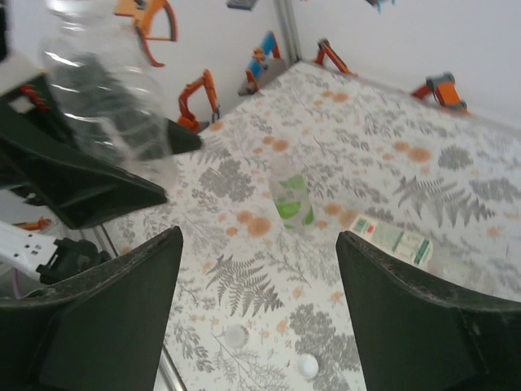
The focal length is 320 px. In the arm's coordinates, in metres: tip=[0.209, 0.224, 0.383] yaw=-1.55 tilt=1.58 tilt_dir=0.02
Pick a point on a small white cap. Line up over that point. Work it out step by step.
Small white cap: at (306, 364)
Spot straight below the gripper: (336, 385)
Gap right in the picture ~ -0.038 m
Gap up in the picture ~ 0.027 m
Picture right, in the arm's axes = (cos(yaw), sin(yaw)) = (cos(-1.55), sin(-1.55)) = (0.021, -1.000)
Picture up, in the arm's axes = (-sin(yaw), cos(yaw)) = (1.000, 0.021)
Move = gap right * picture right + gap up * picture up = -0.038 * (0.021, -1.000) + 0.027 * (1.000, 0.021) = (0.026, 0.039) m
Goal = tip + move = (0.209, 0.224) + (0.026, 0.039) = (0.235, 0.263) m
Distance to move = sqrt(0.026**2 + 0.039**2) = 0.047 m
Lined up to begin with (within 0.02 m)? 0.047 >= 0.02, so no
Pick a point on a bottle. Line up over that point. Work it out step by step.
Bottle: at (106, 93)
Spot straight below the gripper: (336, 385)
Gap right in the picture ~ -0.084 m
Gap up in the picture ~ 0.088 m
Picture right, in the arm's axes = (cos(yaw), sin(yaw)) = (cos(-1.55), sin(-1.55)) = (0.021, -1.000)
Picture up, in the arm's axes = (-sin(yaw), cos(yaw)) = (1.000, 0.021)
Move = gap right * picture right + gap up * picture up = -0.084 * (0.021, -1.000) + 0.088 * (1.000, 0.021) = (0.086, 0.086) m
Goal = tip + move = (0.209, 0.224) + (0.086, 0.086) = (0.295, 0.310) m
Distance to move = sqrt(0.086**2 + 0.086**2) = 0.122 m
Lined up to begin with (within 0.02 m)? 0.122 >= 0.02, so no
